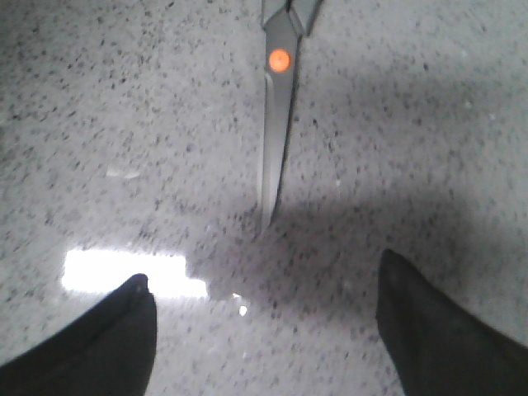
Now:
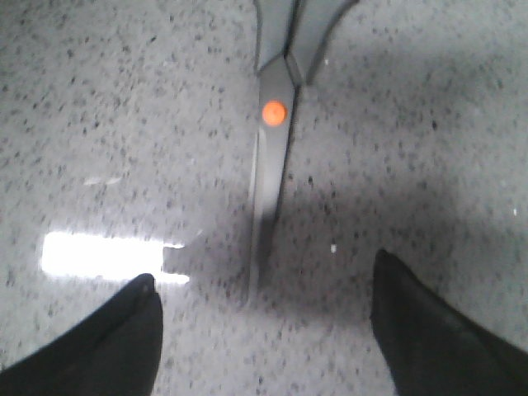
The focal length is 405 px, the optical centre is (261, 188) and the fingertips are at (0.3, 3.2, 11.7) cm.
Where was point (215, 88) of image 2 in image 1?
[227, 44]
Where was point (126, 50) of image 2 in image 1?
[148, 15]
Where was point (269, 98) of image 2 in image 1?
[274, 46]
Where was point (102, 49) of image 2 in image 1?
[127, 14]
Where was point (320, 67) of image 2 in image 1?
[320, 15]
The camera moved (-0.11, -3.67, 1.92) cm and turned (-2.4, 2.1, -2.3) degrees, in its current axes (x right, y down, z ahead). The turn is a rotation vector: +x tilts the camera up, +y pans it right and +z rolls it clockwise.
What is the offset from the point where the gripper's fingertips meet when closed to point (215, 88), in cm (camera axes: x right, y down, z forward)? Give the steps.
Match in image 1: (227, 44)
Lens distortion: small
With the camera's turn undone = (227, 44) rotated by (2.4, -2.1, 2.3) degrees = (218, 22)
Shift in y = 22 − 88 = -66 px
Pixels from centre = 22 − 188 = -166 px
Depth = (focal length × move down − pixels from centre × move ahead) / shift = (405 × (-3.67) − (-166) × 1.92) / (-66) = (-1486.35 − (-318.72)) / (-66) = -1167.63 / (-66) = 17.7 cm
Right of the camera = (x − centre x) × depth / focal length = (215 − 261) × 17.7 / 405 = -2.0 cm
Down from the camera = (y − centre y) × depth / focal length = (88 − 188) × 17.7 / 405 = -4.4 cm
Offset = (right, down, depth) − fingertips = (-2.0, -4.4, 17.7) − (0.3, 3.2, 11.7) = (-2.3, -7.6, 6.0) cm
Between the fingers? no
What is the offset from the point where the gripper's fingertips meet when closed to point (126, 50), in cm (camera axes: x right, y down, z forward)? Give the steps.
Match in image 1: (148, 15)
Lens distortion: small
With the camera's turn undone = (148, 15) rotated by (2.4, -2.1, 2.3) degrees = (137, -12)
Shift in y = -12 − 50 = -62 px
Pixels from centre = -12 − 188 = -200 px
Depth = (focal length × move down − pixels from centre × move ahead) / shift = (405 × (-3.67) − (-200) × 1.92) / (-62) = (-1486.35 − (-384)) / (-62) = -1102.35 / (-62) = 17.8 cm
Right of the camera = (x − centre x) × depth / focal length = (126 − 261) × 17.8 / 405 = -5.9 cm
Down from the camera = (y − centre y) × depth / focal length = (50 − 188) × 17.8 / 405 = -6.1 cm
Offset = (right, down, depth) − fingertips = (-5.9, -6.1, 17.8) − (0.3, 3.2, 11.7) = (-6.2, -9.3, 6.1) cm
Between the fingers? no
